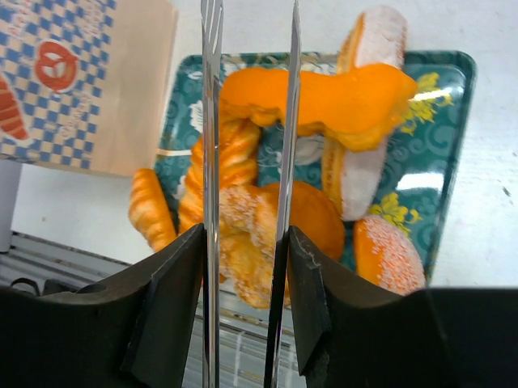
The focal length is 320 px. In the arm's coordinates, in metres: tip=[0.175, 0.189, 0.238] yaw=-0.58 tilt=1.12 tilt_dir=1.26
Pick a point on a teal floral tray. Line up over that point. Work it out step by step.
Teal floral tray: at (413, 196)
Where the gripper would land: (340, 243)
Error right in the image ≈ 0.062 m
Error up in the image ≈ 0.048 m
Image right, in the arm's axes = (cos(yaw), sin(yaw)) = (cos(-0.58), sin(-0.58)) = (0.836, -0.548)
Image up, in the arm's axes = (-sin(yaw), cos(yaw)) = (0.548, 0.836)
Move = error right × image right + error up × image up = 0.062 × (0.836, -0.548) + 0.048 × (0.548, 0.836) = (0.078, 0.006) m
Target = tip + move = (0.175, 0.189) + (0.078, 0.006) = (0.253, 0.195) m
Length of the move = √(0.078² + 0.006²) = 0.078 m
Already lined up (within 0.02 m)? 0.078 ≥ 0.02, so no
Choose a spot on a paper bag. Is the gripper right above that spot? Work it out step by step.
Paper bag: at (85, 62)
Where the gripper would land: (340, 243)
Error right in the image ≈ -0.276 m
Error up in the image ≈ 0.216 m
Image right, in the arm's axes = (cos(yaw), sin(yaw)) = (cos(-0.58), sin(-0.58)) = (0.836, -0.548)
Image up, in the arm's axes = (-sin(yaw), cos(yaw)) = (0.548, 0.836)
Move = error right × image right + error up × image up = -0.276 × (0.836, -0.548) + 0.216 × (0.548, 0.836) = (-0.112, 0.332) m
Target = tip + move = (0.175, 0.189) + (-0.112, 0.332) = (0.063, 0.521) m
Length of the move = √((-0.112)² + 0.332²) = 0.350 m
Lined up (within 0.02 m)? 0.350 ≥ 0.02, so no
